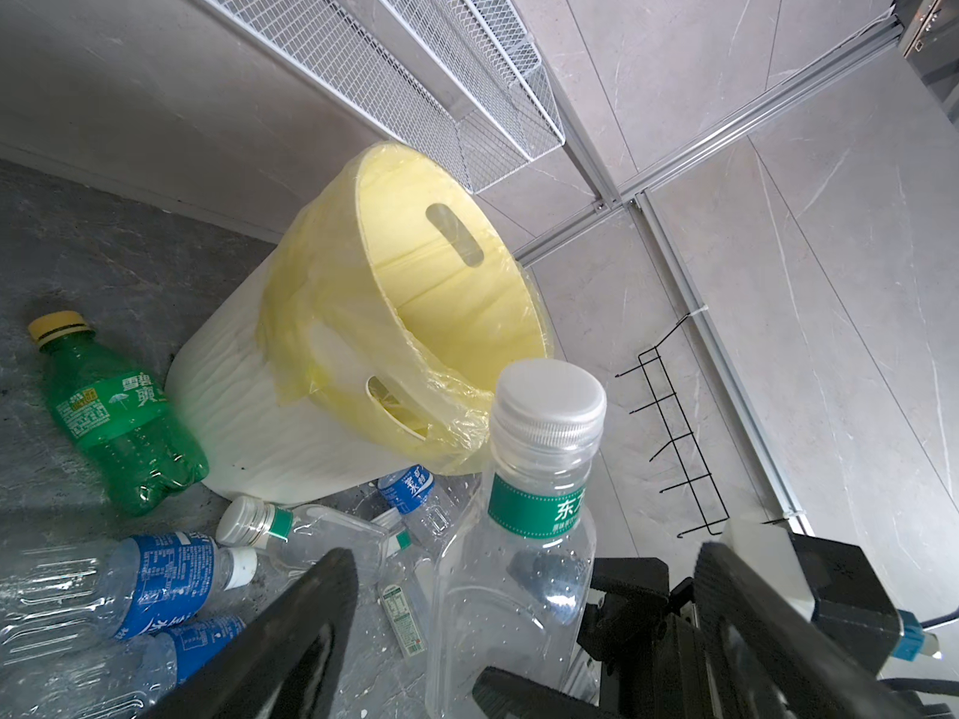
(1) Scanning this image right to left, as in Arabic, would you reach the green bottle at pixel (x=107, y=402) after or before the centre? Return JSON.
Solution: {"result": "after"}
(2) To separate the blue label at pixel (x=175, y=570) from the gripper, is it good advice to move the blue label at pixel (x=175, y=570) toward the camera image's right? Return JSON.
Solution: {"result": "no"}
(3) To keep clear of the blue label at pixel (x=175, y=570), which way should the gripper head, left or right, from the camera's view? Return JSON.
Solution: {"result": "right"}
